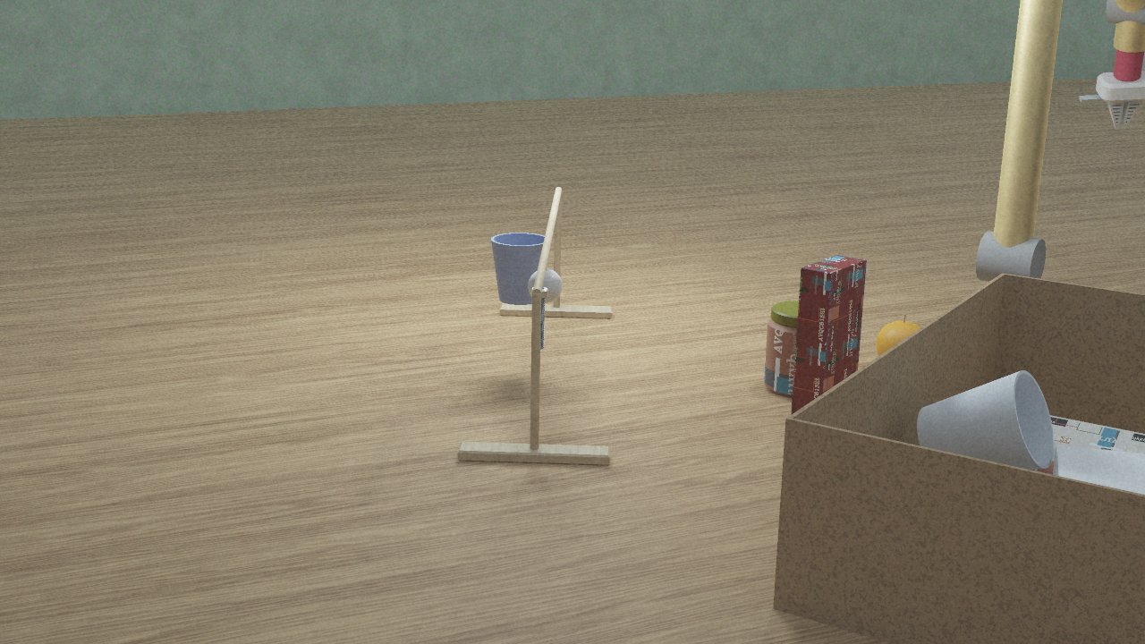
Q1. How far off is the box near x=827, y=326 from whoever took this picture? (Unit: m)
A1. ~1.58 meters

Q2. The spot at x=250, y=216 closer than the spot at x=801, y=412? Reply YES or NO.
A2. NO

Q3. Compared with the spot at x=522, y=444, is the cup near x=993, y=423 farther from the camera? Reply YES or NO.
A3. NO

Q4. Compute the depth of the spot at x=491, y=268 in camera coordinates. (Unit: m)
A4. ~2.32 meters

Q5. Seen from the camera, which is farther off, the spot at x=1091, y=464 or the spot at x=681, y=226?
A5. The spot at x=681, y=226

